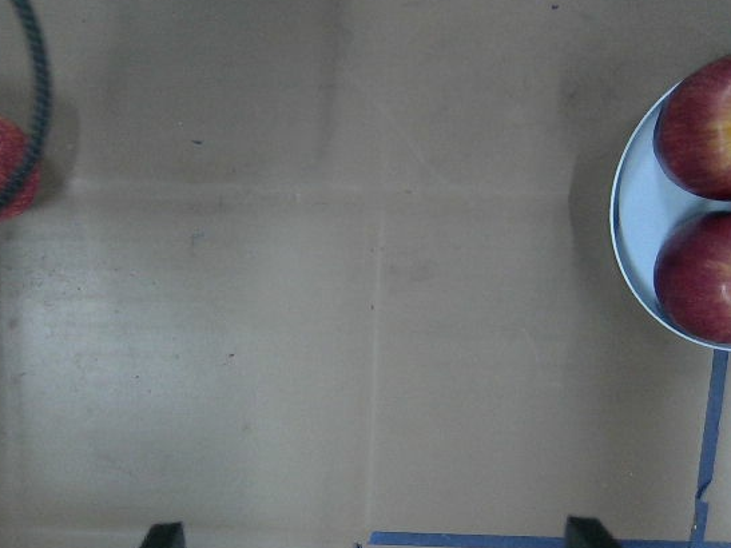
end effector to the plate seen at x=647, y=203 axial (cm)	23.9
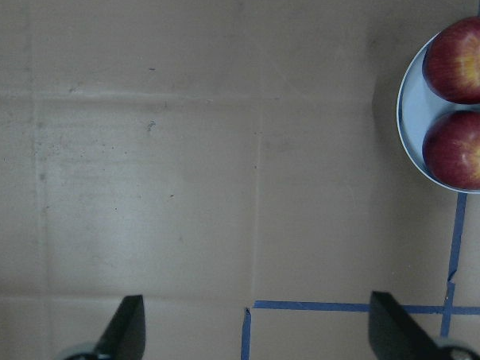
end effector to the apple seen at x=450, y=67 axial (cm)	18.2
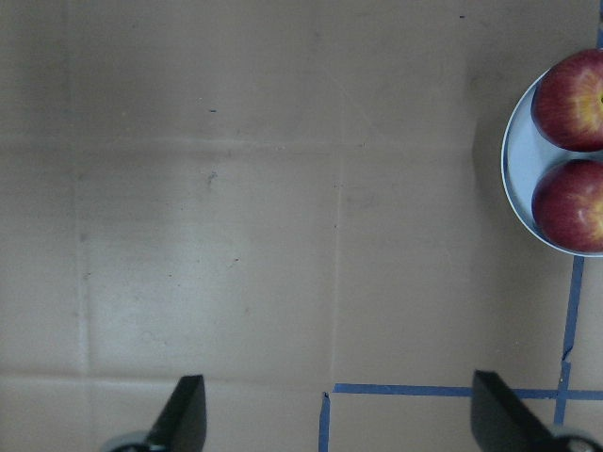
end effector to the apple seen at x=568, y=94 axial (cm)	18.1
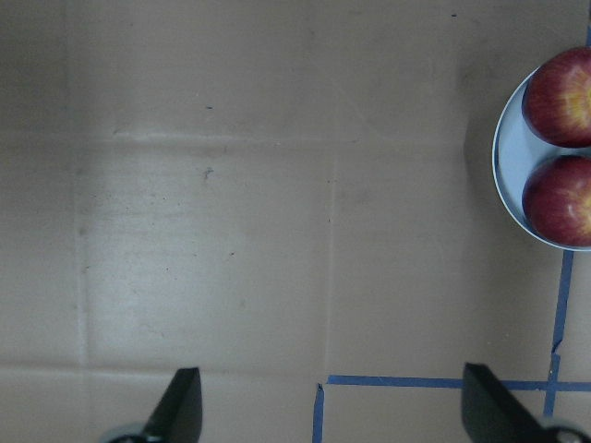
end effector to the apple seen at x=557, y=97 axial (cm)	18.1
